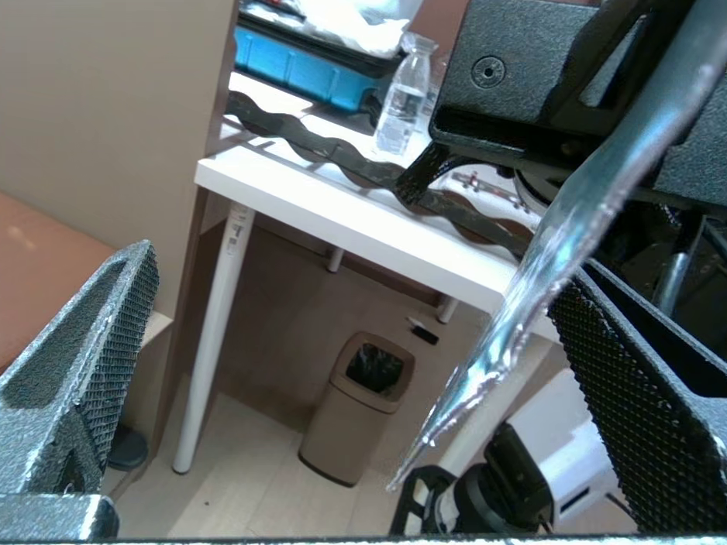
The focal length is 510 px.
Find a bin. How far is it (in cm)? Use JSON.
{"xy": [361, 406], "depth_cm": 104.9}
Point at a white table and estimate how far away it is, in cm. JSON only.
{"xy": [350, 212], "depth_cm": 67.6}
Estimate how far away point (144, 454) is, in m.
1.00
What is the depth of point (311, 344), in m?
1.51
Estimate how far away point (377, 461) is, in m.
1.24
